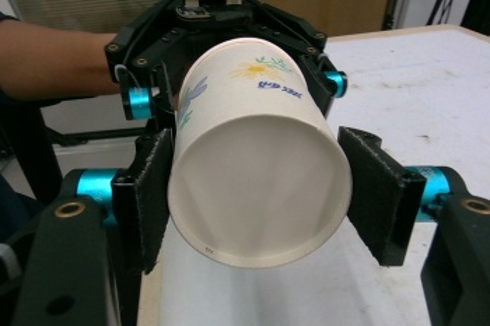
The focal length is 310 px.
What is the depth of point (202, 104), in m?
0.091
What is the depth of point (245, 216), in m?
0.089
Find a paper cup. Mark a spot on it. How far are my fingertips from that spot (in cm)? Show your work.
Where the fingertips would meet: at (255, 185), depth ≈ 11.2 cm
Paper cup: at (261, 178), depth ≈ 8.4 cm
Forward = object depth - fingertip depth = 8.4 - 11.2 = -2.8 cm
Right of the fingertips ≈ -0.1 cm
Down from the fingertips ≈ -0.3 cm
Total distance = √(forward² + right² + down²) = √((-2.8)² + (-0.1)² + (-0.3)²) = 2.8 cm
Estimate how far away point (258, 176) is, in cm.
8.4
